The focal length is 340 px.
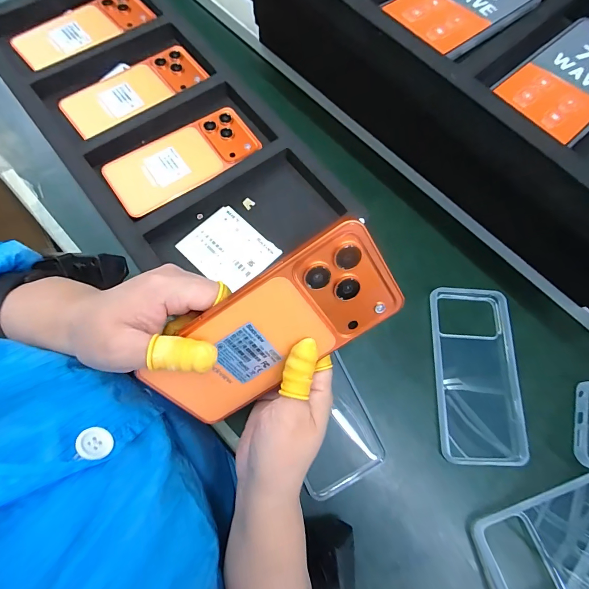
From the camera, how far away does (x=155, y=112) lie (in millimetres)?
377

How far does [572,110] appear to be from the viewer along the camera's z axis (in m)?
0.270

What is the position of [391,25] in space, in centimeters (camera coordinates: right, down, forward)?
(7.9, -21.8, 27.2)

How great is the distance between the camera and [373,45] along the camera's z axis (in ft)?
0.951

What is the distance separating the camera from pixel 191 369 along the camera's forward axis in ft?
0.615

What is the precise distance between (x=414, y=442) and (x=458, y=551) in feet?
0.303

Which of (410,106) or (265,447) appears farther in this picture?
(410,106)

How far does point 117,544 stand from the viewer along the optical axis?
0.175 meters

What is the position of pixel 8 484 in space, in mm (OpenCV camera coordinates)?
(-128, 85, 150)

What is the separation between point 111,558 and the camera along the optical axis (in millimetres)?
170

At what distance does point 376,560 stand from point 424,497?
6.7cm

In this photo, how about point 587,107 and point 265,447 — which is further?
point 587,107

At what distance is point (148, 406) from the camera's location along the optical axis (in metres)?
0.250

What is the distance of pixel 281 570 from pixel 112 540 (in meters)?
0.103

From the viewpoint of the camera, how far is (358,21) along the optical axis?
0.279 metres

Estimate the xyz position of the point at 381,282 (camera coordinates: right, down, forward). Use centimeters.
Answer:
(5.2, -0.7, 20.3)

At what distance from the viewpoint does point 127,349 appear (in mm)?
185

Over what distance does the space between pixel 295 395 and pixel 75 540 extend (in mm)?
131

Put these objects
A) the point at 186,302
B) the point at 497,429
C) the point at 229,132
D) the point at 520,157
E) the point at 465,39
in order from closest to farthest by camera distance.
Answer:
the point at 186,302, the point at 520,157, the point at 465,39, the point at 497,429, the point at 229,132

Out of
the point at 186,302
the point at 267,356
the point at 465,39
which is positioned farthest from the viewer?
the point at 465,39

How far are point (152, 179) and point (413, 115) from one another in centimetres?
27.6

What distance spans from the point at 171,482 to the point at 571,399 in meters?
0.374

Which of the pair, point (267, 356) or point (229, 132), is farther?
point (229, 132)
